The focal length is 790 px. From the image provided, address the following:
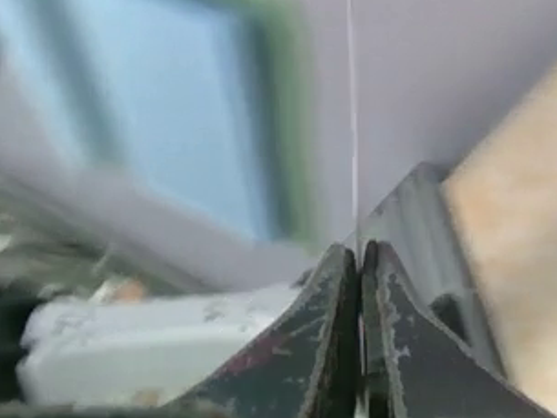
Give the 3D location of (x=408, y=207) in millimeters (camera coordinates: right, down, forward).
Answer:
(138, -2, 828)

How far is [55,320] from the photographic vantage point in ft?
1.90

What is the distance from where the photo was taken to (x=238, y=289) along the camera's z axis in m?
0.97

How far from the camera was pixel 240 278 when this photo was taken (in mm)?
959

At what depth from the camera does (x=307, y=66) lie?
32.03 inches

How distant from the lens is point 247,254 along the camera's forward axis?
94.2 centimetres

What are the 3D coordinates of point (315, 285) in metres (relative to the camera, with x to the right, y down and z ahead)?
(0.006, 0.011, 0.118)

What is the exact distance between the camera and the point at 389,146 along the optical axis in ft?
2.85

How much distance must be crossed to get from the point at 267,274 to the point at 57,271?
23.3 centimetres

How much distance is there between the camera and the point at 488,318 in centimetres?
63.3

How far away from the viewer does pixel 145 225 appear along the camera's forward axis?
91.5 cm

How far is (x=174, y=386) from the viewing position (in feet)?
1.90

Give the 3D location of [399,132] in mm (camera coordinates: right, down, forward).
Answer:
(133, -84, 857)
